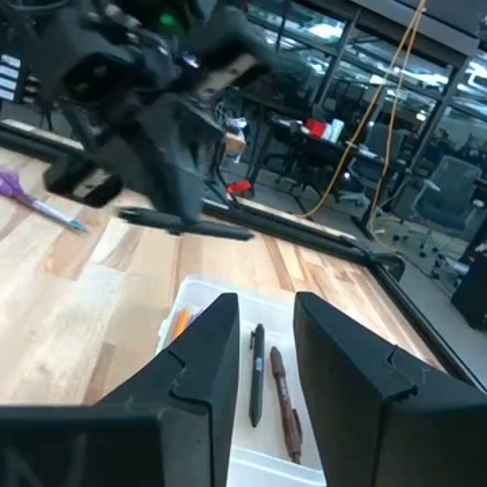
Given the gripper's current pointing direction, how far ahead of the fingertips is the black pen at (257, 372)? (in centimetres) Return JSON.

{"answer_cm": 23.5}

